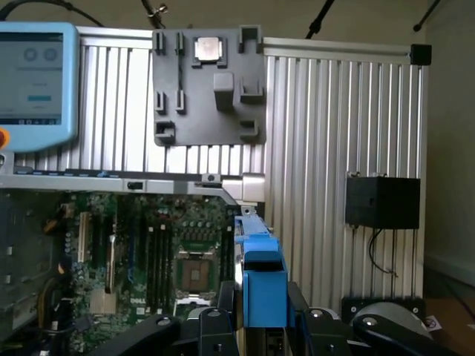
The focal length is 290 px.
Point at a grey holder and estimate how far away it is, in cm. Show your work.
Location: (230, 118)
Edges: (208, 30), (210, 144)
Size in pixels = sqrt((210 - 208)^2 + (144 - 30)^2) = 114 px
Actual size: about 21.5 cm
Depth = focal length * actual size / size in pixels = 290 * 21.5 / 114 = 54.7 cm
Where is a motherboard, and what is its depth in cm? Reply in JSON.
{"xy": [149, 254], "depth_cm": 51.8}
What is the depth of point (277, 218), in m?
0.55
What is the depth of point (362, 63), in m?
0.56
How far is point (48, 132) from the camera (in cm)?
49.7
